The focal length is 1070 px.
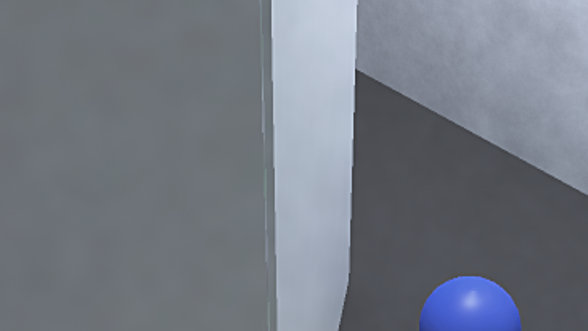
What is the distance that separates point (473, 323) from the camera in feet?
2.19

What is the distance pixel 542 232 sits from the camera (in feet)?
2.74

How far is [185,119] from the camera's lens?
16.02 inches

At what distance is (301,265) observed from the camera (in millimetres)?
521

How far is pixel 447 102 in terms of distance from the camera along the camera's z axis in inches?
44.97

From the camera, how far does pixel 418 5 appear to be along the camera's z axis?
1.12 m

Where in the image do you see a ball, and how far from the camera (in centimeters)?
(469,328), 66.6 centimeters
